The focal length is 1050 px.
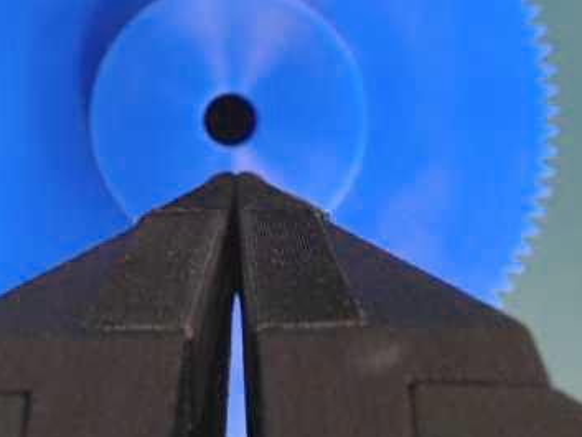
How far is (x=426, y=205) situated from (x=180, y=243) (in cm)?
13.7

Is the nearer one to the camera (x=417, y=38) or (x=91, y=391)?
(x=91, y=391)

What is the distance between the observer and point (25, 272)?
0.246m

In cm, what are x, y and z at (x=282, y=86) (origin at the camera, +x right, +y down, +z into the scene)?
(-0.2, -3.1, 24.2)

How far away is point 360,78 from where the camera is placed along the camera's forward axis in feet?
0.810

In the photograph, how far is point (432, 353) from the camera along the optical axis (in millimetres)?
95

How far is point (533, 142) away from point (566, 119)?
1.9 centimetres

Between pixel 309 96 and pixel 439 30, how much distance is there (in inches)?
1.51

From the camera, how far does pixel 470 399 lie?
9.1 cm

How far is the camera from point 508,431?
8.9 cm

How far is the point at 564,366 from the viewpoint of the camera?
0.912 ft

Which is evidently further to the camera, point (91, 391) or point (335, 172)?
point (335, 172)

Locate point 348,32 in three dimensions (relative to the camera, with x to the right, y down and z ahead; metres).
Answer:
(0.014, -0.045, 0.252)

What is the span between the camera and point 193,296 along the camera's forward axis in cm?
11.3

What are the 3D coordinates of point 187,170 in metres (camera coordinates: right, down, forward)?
(-0.024, -0.011, 0.240)

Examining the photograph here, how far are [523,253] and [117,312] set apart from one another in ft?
0.569

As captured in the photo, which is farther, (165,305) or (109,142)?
(109,142)

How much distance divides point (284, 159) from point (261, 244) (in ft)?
0.382

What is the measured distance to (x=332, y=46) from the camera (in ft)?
0.802

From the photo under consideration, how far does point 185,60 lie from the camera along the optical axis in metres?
0.239

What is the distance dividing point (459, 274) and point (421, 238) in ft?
0.043
